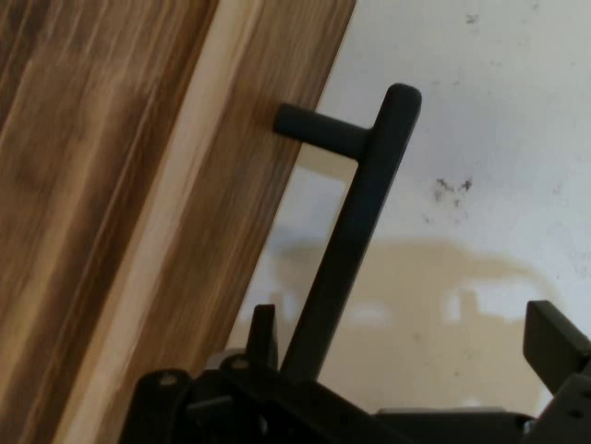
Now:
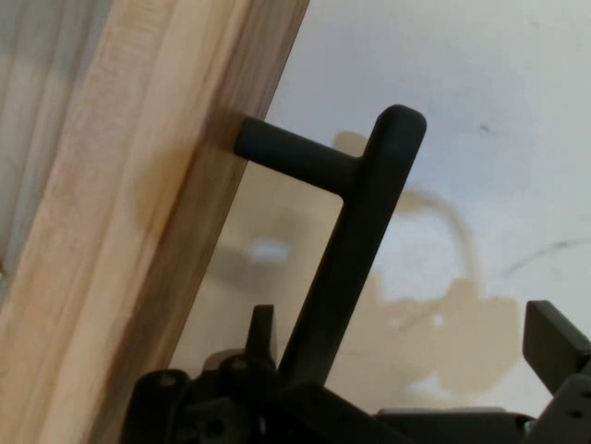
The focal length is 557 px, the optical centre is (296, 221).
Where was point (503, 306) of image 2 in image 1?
out of view
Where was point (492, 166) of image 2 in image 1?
out of view
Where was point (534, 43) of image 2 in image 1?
out of view
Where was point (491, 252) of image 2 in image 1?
out of view
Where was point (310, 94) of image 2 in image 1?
out of view
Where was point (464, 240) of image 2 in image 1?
out of view
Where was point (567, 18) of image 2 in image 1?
out of view
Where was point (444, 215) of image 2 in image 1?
out of view
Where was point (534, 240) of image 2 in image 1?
out of view
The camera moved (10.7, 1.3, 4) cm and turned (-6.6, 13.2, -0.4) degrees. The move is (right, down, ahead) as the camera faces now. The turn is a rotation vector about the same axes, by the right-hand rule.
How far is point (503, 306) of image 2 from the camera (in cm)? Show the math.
Same point in image 1: out of view, so can't triangulate
Depth ≈ 24.5 cm
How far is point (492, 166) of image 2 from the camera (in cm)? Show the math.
Same point in image 1: out of view, so can't triangulate
Depth ≈ 24.1 cm
